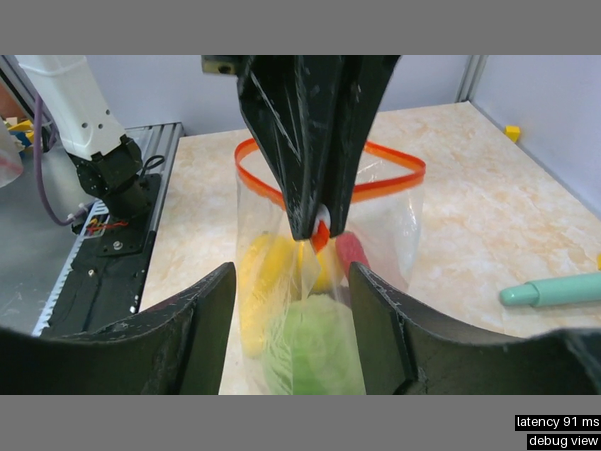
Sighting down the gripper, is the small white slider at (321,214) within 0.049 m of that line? yes
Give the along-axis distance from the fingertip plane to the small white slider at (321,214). About 0.015 m.
